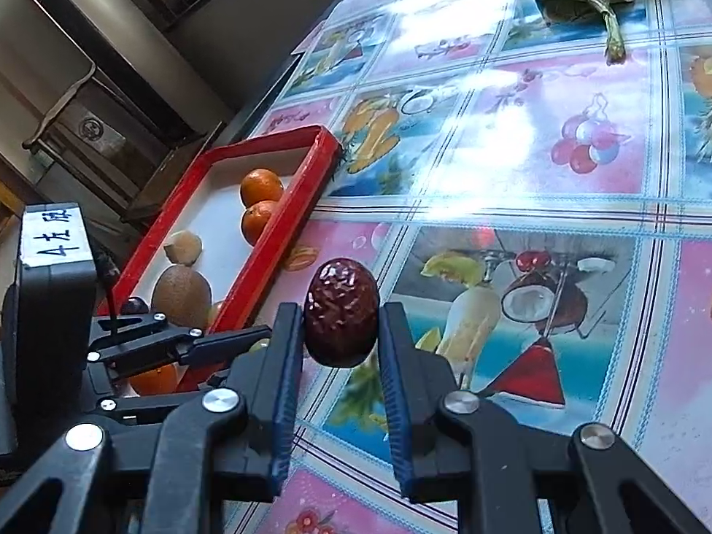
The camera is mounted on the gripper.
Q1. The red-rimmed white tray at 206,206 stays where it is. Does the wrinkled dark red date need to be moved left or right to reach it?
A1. Left

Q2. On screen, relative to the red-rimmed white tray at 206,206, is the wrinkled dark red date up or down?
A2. Down

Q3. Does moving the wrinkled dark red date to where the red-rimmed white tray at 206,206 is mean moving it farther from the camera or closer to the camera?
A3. Farther

